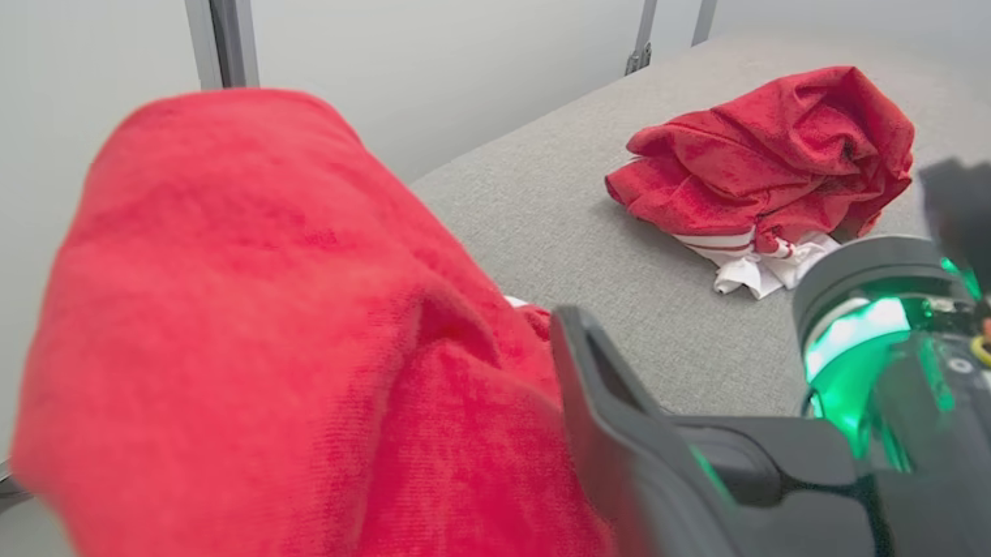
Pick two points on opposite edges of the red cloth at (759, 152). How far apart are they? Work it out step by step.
True span ~ 9.3 cm
Endpoints: (746, 94), (779, 238)
Apparent span = sqrt((779 - 746)**2 + (238 - 94)**2) = 148 px
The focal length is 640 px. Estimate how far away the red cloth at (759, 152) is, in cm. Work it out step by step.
Depth = focal length * true span / apparent span = 640 * 9.3 / 148 = 40.2 cm
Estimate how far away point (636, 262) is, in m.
0.459
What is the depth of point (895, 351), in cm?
13.2
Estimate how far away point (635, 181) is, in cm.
47.7
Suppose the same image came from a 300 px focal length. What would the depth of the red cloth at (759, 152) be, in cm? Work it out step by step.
Depth = focal length * true span / apparent span = 300 * 9.3 / 148 = 18.9 cm
